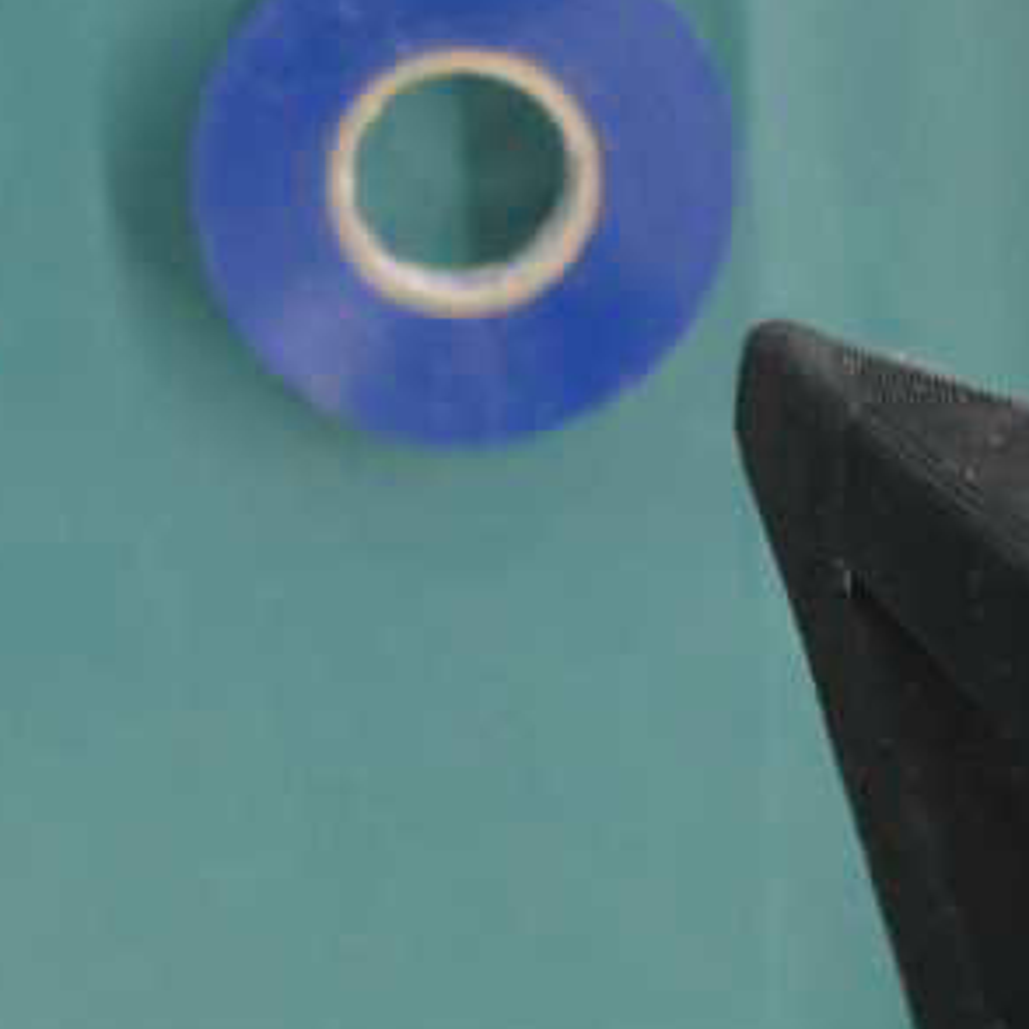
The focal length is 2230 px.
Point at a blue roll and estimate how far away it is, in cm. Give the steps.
Position in the image: (474, 355)
Edges: (194, 178), (733, 178)
Apparent size = 733 - 194 = 539 px
Real size ≈ 7.5 cm
Depth = focal length * real size / apparent size = 2230 * 7.5 / 539 = 31.0 cm
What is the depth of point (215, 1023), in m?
0.35
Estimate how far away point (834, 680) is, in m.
0.14
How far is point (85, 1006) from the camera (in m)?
0.35
